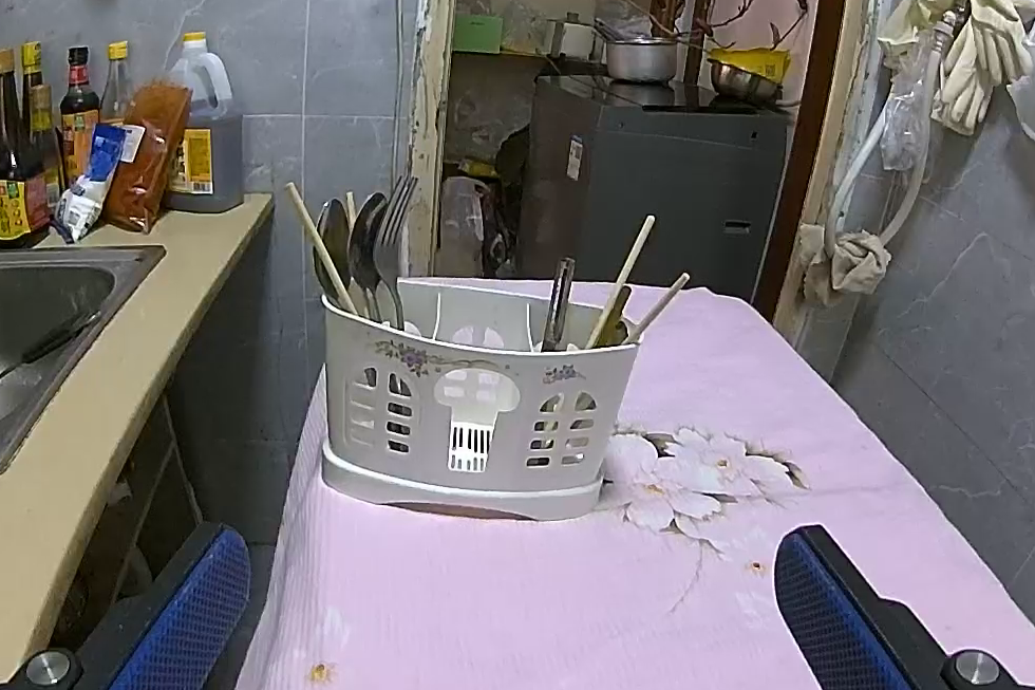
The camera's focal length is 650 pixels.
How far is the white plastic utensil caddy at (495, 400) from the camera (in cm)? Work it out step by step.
Real size ≈ 17.5 cm
Opposite edges: (326, 384), (616, 413)
Size in pixels = √((616 − 326)² + (413 − 384)²) = 291 px
Distance from the camera = focal length × real size ÷ size in pixels = 650 × 17.5 ÷ 291 = 39.1 cm
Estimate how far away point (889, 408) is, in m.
1.044
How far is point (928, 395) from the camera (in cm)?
94.3
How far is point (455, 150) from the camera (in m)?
2.085
